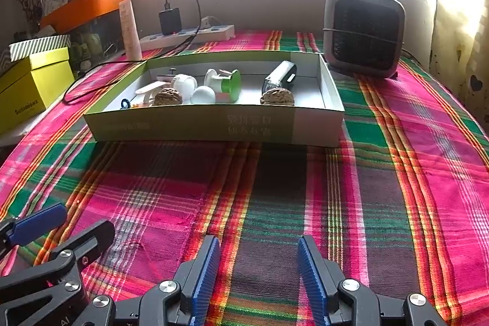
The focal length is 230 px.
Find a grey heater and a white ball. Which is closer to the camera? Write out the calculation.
Grey heater: at (365, 31), depth ≈ 23.9 cm
White ball: at (204, 95), depth ≈ 20.8 cm
Compare the depths: 20.8 < 23.9
Answer: white ball
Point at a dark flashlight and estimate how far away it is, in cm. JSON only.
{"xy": [281, 76], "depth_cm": 21.7}
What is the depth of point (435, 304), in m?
0.092
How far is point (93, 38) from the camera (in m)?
0.408
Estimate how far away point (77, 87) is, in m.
0.344
